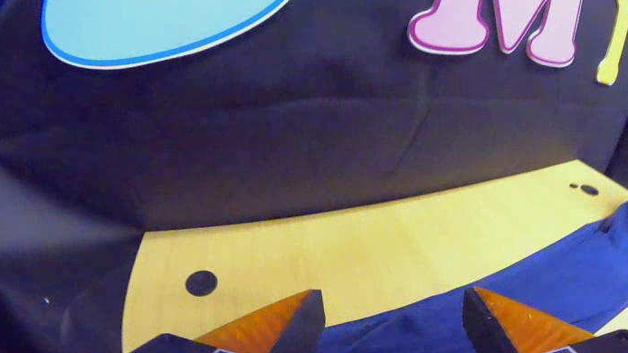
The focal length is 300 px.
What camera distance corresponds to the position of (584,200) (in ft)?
1.45

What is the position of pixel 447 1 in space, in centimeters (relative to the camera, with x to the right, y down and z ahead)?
(13.6, -22.9, 24.7)

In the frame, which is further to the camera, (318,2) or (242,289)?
(242,289)

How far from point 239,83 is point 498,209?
0.50 meters

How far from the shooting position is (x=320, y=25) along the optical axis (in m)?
0.26

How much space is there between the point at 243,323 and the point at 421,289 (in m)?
0.31

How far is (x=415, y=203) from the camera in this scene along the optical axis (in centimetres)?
51.2

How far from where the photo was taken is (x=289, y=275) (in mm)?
407

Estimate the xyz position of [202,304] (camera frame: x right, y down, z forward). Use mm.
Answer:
(-177, 207, 366)

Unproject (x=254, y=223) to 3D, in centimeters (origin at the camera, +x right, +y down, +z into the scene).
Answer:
(-10.8, 9.2, 50.4)

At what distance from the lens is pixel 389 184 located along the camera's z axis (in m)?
0.46

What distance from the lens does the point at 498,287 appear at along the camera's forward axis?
12.53 inches

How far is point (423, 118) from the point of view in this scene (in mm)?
382

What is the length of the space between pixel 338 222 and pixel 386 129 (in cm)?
20.1

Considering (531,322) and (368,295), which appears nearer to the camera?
(531,322)

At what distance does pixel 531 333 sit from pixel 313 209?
405mm

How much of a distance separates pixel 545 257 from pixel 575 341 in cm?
40.5

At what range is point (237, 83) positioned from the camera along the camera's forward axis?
0.30 meters

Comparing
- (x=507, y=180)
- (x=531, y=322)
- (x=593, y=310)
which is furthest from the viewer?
(x=507, y=180)

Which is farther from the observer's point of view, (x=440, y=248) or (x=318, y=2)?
(x=440, y=248)

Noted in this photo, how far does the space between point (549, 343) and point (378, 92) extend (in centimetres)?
33.8

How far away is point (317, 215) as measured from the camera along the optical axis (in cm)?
50.6

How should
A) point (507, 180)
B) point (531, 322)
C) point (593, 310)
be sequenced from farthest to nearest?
1. point (507, 180)
2. point (593, 310)
3. point (531, 322)
